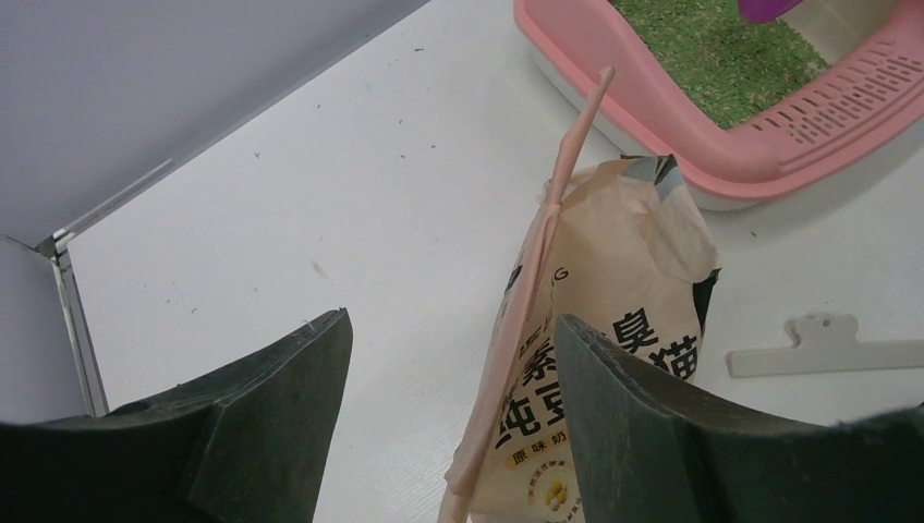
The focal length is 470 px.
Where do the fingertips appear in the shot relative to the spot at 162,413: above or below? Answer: above
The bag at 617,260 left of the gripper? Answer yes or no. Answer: no
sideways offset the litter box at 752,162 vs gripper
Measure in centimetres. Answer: right 22.0 cm
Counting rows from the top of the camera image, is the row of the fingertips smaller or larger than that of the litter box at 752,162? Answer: larger
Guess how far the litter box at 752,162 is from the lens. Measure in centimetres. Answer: about 35.9 cm
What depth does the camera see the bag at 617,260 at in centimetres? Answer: about 22.3 cm
